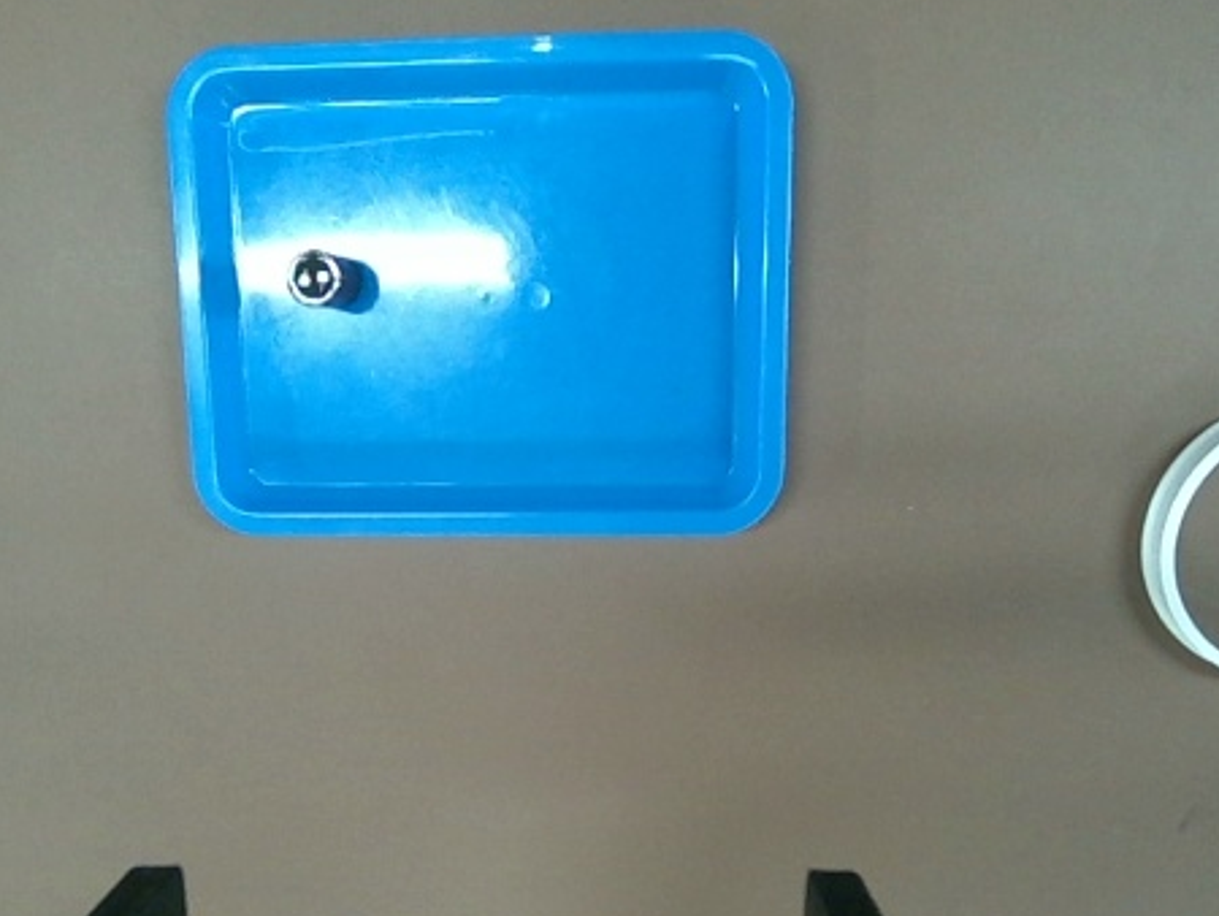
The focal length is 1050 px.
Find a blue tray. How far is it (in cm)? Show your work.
Location: (548, 215)
Opposite edges: (182, 283), (786, 283)
Size in pixels = 786 - 182 = 604 px
Real size ~ 33.2 cm
Distance from the camera = focal length * real size / size in pixels = 1050 * 33.2 / 604 = 57.7 cm
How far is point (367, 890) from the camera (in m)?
0.67
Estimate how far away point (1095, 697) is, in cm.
62.0
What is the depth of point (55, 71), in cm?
58.7
